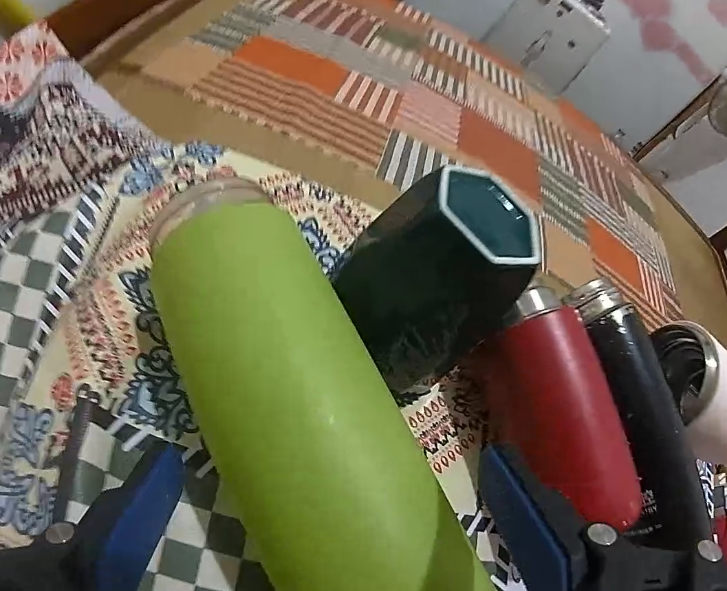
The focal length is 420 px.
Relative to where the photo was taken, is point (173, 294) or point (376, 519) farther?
point (173, 294)

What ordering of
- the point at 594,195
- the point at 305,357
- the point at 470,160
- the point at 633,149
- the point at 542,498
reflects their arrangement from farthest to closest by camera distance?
the point at 633,149 > the point at 594,195 > the point at 470,160 > the point at 305,357 > the point at 542,498

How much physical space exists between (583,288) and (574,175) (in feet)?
2.44

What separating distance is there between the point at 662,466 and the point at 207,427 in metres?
0.21

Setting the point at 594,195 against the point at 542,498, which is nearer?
the point at 542,498

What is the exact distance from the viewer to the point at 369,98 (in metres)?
0.63

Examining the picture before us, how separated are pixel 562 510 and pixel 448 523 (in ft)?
0.13

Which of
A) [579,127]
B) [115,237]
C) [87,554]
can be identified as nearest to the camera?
[87,554]

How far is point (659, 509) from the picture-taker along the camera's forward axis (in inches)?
6.27

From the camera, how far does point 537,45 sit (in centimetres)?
131.1

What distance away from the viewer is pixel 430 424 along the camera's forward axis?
18.9cm

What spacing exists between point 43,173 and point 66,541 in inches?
12.02

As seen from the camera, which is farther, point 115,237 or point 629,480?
point 115,237

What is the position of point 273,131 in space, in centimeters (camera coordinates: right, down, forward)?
(-11.2, -21.2, 50.7)

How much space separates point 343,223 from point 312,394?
0.451ft

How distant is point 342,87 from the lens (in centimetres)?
61.8

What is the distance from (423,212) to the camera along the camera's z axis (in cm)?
13.3

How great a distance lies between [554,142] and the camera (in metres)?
0.86

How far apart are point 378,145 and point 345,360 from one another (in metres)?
0.51

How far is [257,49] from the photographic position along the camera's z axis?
59.4 cm

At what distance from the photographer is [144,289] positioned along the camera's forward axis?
0.16 m

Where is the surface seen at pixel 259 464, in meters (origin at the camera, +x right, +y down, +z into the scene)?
(-0.027, 0.044, 0.102)

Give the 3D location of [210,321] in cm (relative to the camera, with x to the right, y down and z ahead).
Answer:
(-4.3, 0.7, 11.5)
